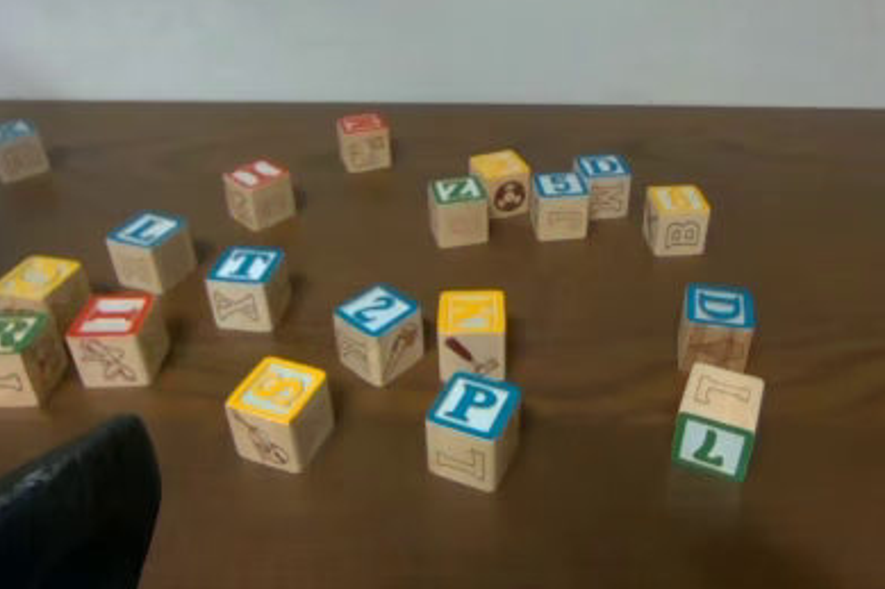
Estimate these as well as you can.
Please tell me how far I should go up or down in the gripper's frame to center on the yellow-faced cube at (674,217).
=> Down by 0.107 metres
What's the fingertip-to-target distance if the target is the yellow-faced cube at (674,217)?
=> About 0.345 metres
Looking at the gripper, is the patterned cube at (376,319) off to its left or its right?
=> Left
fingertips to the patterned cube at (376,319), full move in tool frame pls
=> Left by 0.065 metres / down by 0.111 metres / forward by 0.212 metres
